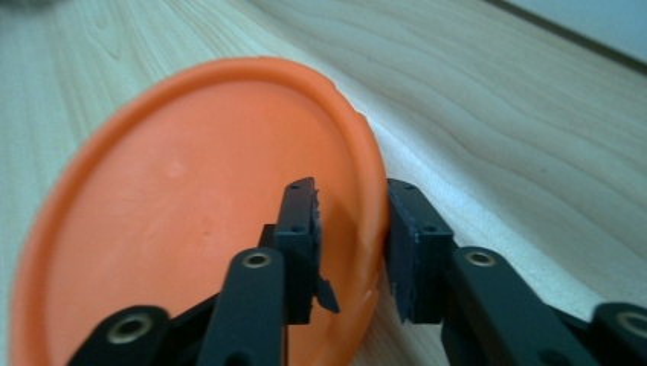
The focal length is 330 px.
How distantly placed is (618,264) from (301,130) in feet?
0.366

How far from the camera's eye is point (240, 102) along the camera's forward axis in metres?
0.152

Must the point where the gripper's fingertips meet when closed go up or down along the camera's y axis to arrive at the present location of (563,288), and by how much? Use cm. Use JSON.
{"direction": "down", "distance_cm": 2.6}

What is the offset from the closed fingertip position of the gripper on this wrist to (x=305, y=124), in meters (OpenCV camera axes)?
(-0.016, -0.030, 0.018)

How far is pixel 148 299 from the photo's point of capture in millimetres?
112

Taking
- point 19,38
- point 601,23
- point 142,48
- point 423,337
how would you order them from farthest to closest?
point 19,38 → point 142,48 → point 601,23 → point 423,337

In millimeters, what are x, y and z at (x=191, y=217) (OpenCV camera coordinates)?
(-51, 13, 129)

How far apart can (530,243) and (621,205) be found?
3.1 centimetres

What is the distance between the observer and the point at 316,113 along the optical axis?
0.130 m

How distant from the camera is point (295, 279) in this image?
7.1 cm

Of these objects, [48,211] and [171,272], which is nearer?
[171,272]

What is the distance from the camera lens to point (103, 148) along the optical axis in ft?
0.534

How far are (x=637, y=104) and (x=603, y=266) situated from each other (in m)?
0.064

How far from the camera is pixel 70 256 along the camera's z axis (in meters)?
0.134

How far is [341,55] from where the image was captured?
0.169 metres

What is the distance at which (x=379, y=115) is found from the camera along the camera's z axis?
146mm

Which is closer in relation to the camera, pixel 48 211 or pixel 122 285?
pixel 122 285

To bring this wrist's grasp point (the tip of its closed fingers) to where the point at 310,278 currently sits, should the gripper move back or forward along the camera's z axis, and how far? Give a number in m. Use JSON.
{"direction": "back", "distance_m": 0.042}

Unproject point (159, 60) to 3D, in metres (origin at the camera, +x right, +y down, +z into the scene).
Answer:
(-0.102, -0.077, 0.206)

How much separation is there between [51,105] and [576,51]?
0.951ft

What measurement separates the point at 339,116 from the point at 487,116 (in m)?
0.063

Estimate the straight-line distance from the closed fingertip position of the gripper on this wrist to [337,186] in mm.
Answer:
8

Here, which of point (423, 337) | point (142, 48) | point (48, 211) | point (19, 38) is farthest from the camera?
point (19, 38)

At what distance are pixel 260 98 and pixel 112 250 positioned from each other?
87mm

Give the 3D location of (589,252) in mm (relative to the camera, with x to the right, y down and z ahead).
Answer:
(83, 22, 102)

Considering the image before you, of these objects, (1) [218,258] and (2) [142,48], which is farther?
(2) [142,48]

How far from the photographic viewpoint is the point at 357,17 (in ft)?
0.589
